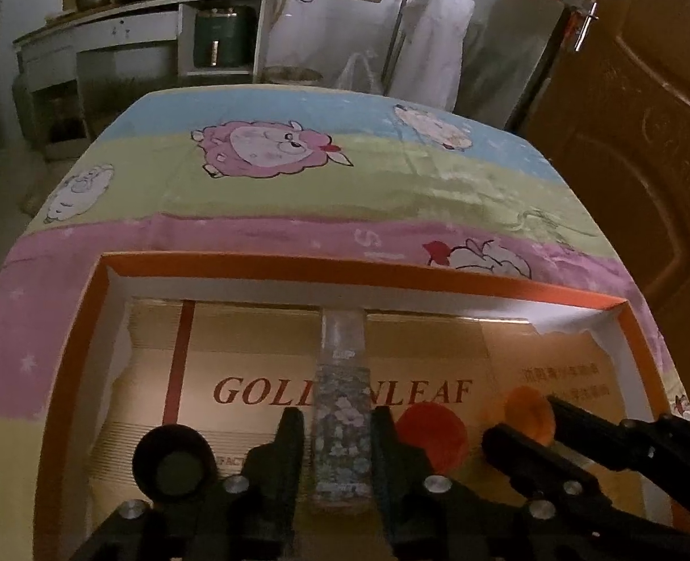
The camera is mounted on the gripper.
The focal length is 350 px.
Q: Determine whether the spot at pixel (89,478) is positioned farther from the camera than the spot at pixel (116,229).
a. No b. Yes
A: a
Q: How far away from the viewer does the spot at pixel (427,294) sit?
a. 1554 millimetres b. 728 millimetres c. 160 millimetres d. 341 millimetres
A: c
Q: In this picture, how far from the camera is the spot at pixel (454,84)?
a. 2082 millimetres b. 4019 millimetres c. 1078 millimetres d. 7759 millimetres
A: c
